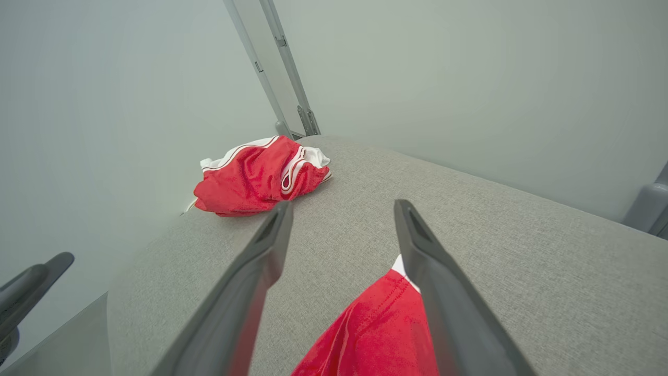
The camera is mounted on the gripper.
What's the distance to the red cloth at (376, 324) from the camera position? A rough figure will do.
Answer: 8 inches.
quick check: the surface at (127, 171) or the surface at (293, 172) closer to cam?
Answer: The surface at (293, 172).
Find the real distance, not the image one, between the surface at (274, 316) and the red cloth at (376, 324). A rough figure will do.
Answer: 4 inches.
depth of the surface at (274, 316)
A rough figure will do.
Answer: 9 inches.
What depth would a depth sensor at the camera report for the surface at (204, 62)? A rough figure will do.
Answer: 26 inches.
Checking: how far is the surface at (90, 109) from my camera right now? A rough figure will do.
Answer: 21 inches.
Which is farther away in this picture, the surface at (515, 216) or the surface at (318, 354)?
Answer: The surface at (515, 216).
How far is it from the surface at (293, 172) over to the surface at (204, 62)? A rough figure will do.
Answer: 21 inches.
